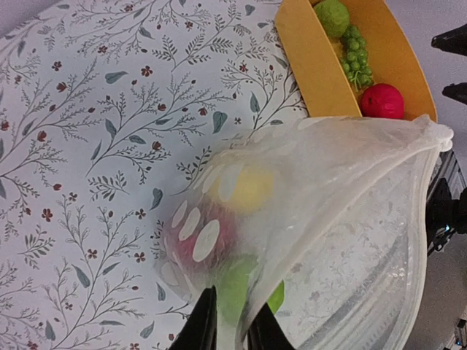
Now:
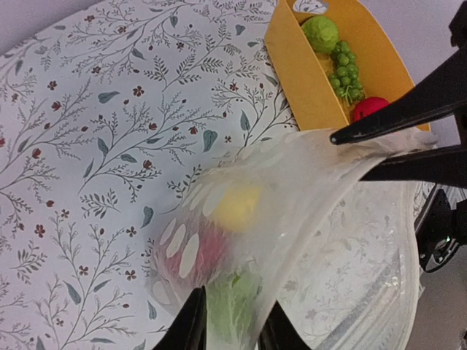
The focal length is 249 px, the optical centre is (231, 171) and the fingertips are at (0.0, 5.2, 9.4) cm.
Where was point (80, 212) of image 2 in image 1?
[88, 195]
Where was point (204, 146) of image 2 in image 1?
[214, 128]
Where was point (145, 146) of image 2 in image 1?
[154, 128]
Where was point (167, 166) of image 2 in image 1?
[176, 148]
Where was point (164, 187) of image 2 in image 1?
[174, 169]
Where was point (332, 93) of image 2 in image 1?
[343, 78]
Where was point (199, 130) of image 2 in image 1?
[209, 111]
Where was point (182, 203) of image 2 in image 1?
[193, 185]
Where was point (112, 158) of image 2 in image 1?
[120, 140]
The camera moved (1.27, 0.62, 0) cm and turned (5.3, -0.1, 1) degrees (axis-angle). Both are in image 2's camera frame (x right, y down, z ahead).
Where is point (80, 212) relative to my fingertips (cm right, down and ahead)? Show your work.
Same point in image 1: (88, 195)
Lens distortion: too large to triangulate
Estimated depth ≈ 27.2 cm
Right of the camera ≈ -19.0 cm
Down from the camera ≈ 5.1 cm
From the fingertips = (right, down, depth) − fingertips = (-19.0, 5.1, 27.2) − (0.0, 5.2, 9.4) = (-19.0, -0.1, 17.8) cm
Between the fingers? no
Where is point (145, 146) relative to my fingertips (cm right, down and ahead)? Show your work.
Same point in image 1: (154, 128)
Lens distortion: small
Corrected for the turn = (154, 128) rotated by (-5.3, 0.1, -1) degrees = (155, 153)
Parallax in x = 155 − 145 = 10 px
Pixels from centre = 155 − 231 = -76 px
Depth = (focal length × move right − pixels from centre × move ahead) ÷ parallax = (249 × 1.27 − (-76) × 0) ÷ 10 = (316.23 − 0) ÷ 10 = 316.23 ÷ 10 = 31.6 cm
Right of the camera ≈ -11.3 cm
Down from the camera ≈ -3.3 cm
From the fingertips = (right, down, depth) − fingertips = (-11.3, -3.3, 31.6) − (0.0, 5.2, 9.4) = (-11.3, -8.5, 22.2) cm
Between the fingers? no
